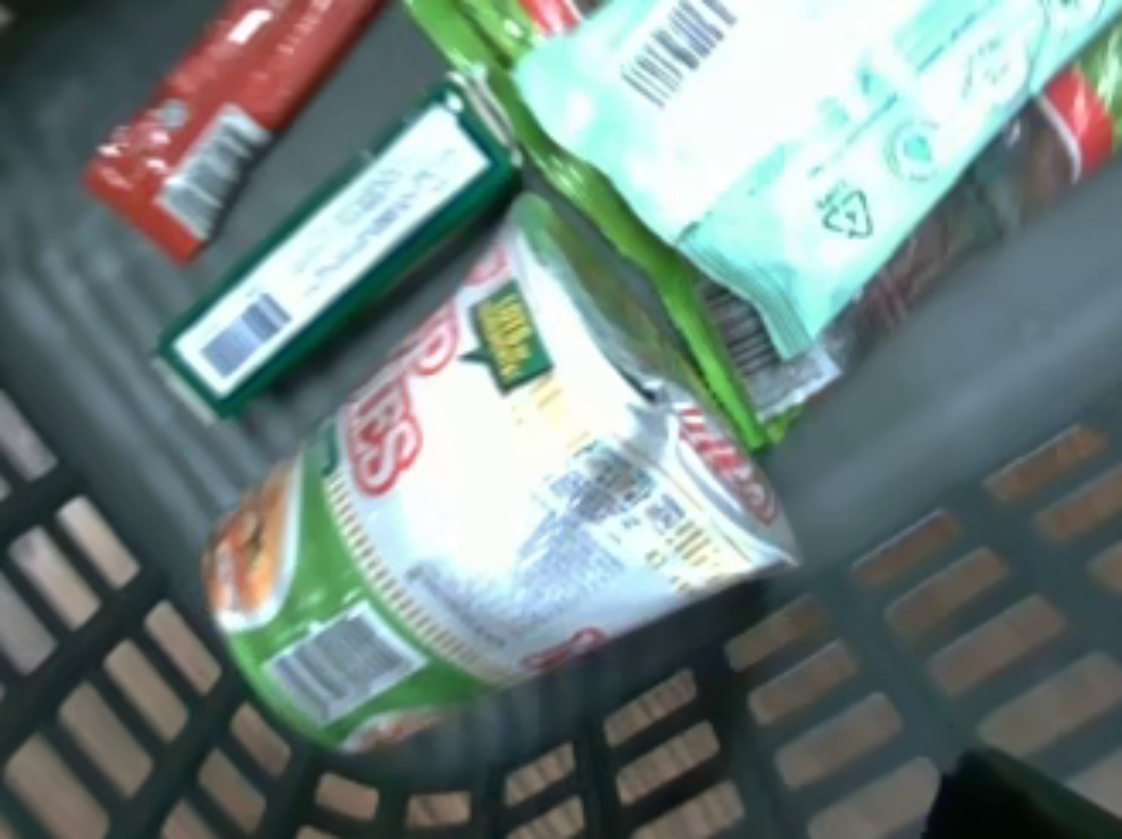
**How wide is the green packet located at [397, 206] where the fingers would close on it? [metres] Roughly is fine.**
0.03 metres

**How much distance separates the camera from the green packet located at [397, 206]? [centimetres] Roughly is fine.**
25 centimetres

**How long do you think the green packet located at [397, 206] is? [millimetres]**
96 millimetres

